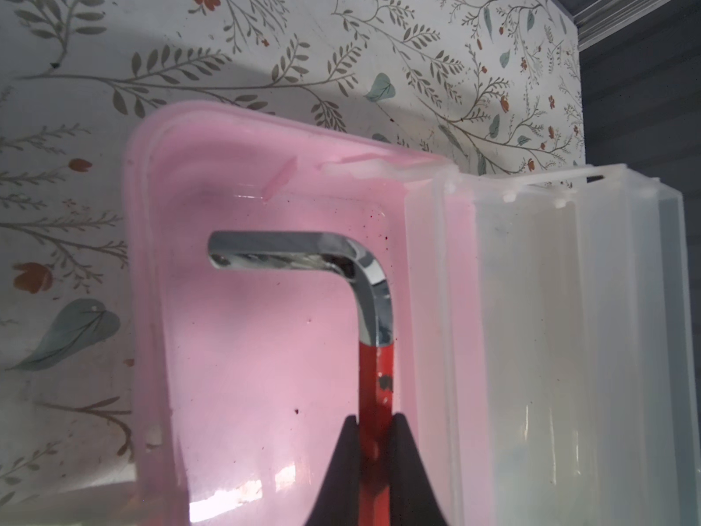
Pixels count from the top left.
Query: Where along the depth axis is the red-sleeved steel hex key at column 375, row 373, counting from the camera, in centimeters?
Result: 8.2 cm
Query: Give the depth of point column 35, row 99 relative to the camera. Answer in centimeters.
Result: 13.2 cm
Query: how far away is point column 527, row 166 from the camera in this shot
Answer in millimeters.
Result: 330 mm
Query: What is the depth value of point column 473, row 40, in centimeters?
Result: 28.7 cm
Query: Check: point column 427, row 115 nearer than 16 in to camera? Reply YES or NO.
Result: YES
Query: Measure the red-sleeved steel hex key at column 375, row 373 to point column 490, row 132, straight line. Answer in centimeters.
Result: 29.8 cm
